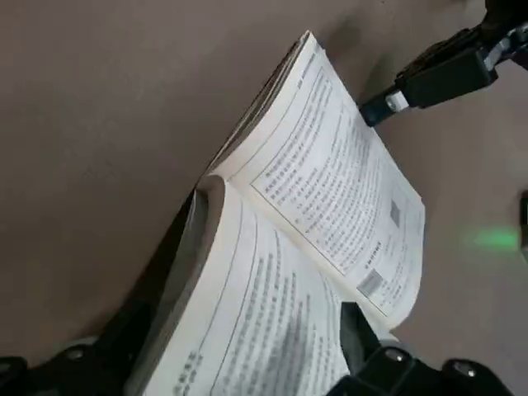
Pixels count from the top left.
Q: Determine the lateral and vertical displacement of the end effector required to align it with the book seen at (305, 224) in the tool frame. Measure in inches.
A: Go 1.4in to the right and 1.1in up.
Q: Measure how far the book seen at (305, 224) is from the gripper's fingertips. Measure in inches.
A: It measures 3.2in.
